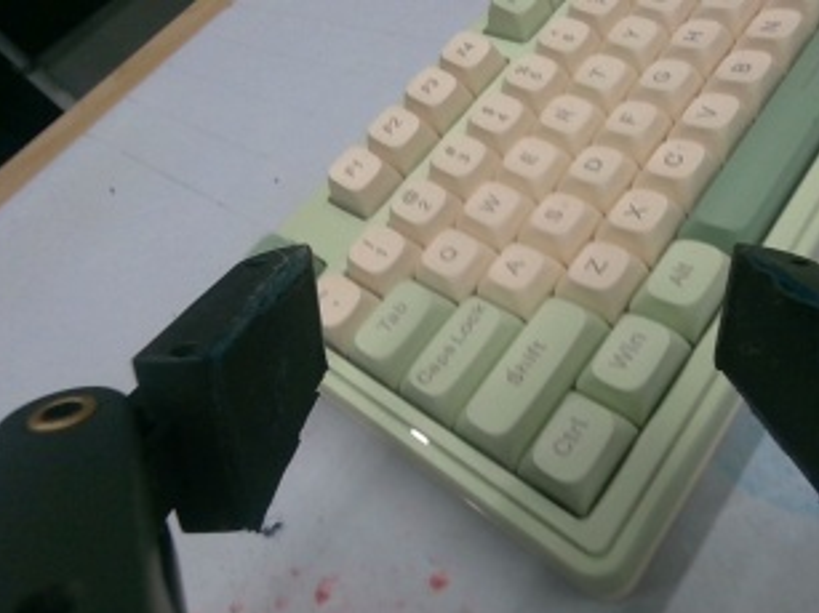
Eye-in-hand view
**Question:** The Ctrl key located at column 582, row 443 less wide than 2 inches?
(A) No (B) Yes
**Answer:** (B)

**Question:** Which is at a greater distance from the camera, the Ctrl key located at column 582, row 443 or the keyboard located at column 617, row 137?
(A) the keyboard (B) the Ctrl key
**Answer:** (A)

**Question:** How far is the green space bar located at column 748, row 193 located from the Ctrl key located at column 582, row 443?
(A) 3 inches (B) 1 inch (C) 2 inches
**Answer:** (A)

